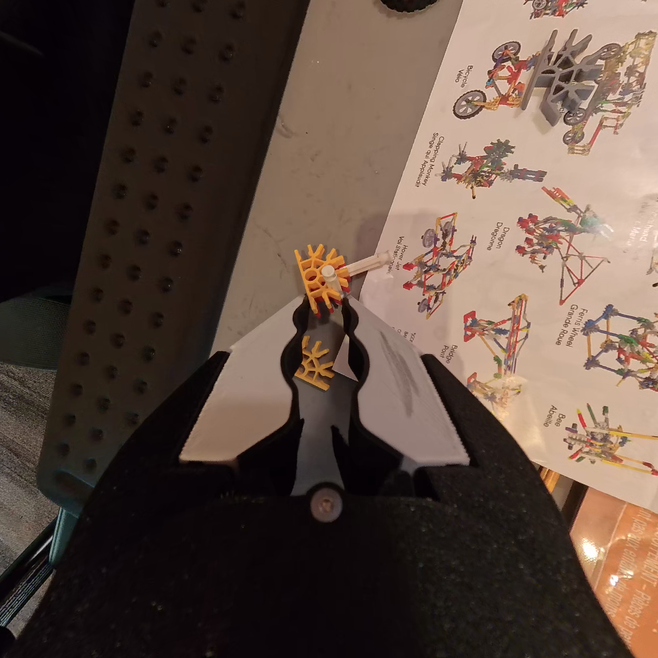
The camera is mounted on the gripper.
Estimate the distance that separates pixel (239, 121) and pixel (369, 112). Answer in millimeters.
72 mm
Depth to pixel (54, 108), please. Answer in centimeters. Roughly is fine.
17 cm
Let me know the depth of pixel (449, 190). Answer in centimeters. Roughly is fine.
14 cm
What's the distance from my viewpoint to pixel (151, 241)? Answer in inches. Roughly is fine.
6 in
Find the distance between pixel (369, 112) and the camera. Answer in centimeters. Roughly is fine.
15 cm
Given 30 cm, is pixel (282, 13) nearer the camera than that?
yes
